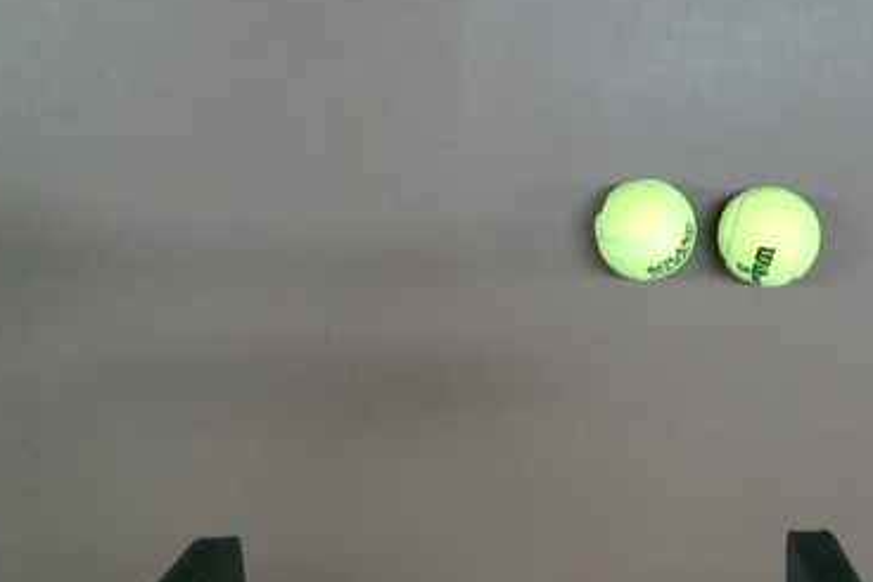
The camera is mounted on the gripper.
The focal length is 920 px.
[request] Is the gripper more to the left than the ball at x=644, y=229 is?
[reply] Yes
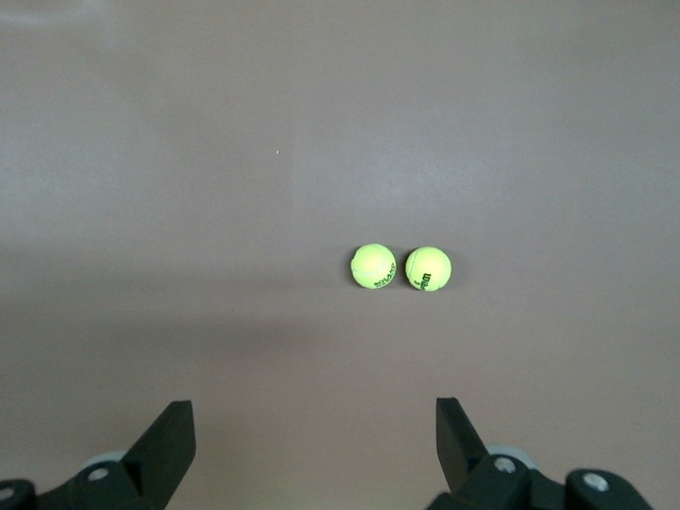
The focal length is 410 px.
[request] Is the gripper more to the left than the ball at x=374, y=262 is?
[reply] Yes
